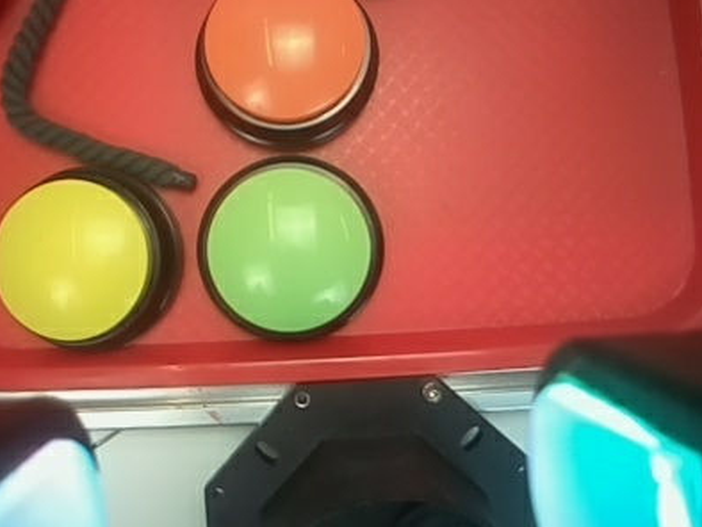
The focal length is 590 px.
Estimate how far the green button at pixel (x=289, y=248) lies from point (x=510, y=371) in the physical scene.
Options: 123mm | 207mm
123mm
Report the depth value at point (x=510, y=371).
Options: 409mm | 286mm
286mm
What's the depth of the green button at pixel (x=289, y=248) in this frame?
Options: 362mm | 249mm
249mm
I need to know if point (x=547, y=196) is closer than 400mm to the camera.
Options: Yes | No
Yes
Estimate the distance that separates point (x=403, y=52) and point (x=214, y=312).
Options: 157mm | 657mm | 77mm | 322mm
157mm
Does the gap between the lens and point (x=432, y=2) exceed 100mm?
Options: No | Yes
Yes
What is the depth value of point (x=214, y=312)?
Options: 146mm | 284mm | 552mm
284mm
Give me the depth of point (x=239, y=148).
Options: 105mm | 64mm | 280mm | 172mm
280mm
